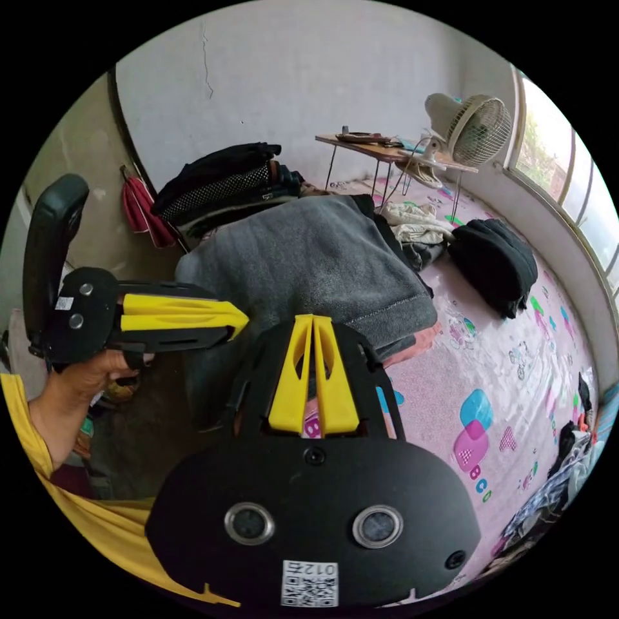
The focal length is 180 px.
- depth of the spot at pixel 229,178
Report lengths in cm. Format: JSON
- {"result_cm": 51.8}
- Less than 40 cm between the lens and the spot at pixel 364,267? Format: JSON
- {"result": true}
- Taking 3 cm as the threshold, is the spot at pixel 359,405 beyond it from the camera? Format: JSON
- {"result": true}
